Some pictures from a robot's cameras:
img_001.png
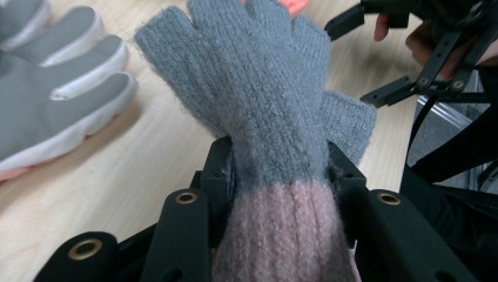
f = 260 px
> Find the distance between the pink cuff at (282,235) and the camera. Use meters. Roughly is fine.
Maybe 0.07 m.
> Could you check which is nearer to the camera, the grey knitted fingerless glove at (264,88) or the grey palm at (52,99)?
The grey knitted fingerless glove, I think.
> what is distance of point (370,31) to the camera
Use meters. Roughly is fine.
That's 0.33 m.
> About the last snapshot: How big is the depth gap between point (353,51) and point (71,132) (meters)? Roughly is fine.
Point (353,51) is 0.14 m farther back.
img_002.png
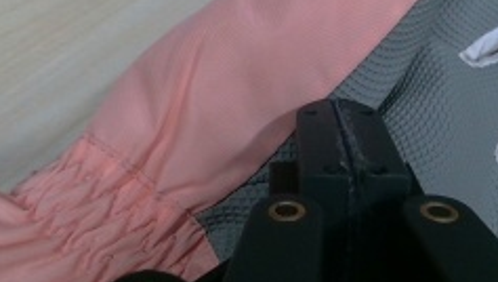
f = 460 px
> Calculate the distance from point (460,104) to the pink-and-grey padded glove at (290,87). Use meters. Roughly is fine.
I'd say 0.04 m.
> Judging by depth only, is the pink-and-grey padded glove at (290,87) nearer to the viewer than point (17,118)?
Yes
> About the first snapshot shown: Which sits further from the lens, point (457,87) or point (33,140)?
point (457,87)
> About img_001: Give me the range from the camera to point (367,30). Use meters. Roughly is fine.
Roughly 0.33 m.
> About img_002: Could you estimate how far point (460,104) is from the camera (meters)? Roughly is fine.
It's about 0.10 m away.
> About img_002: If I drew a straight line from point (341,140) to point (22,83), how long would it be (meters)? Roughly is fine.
That's roughly 0.11 m.
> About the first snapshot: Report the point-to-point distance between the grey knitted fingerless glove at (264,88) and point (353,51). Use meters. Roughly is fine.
approx 0.27 m
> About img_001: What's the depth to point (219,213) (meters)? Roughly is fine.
0.08 m from the camera.
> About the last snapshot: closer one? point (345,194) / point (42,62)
Point (345,194) is the nearer one.
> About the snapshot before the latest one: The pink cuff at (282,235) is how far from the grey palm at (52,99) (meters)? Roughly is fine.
Estimated: 0.18 m.
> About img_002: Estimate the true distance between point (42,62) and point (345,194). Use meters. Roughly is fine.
Best guess: 0.12 m.
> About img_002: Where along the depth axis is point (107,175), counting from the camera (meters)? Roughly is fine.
Approximately 0.12 m.
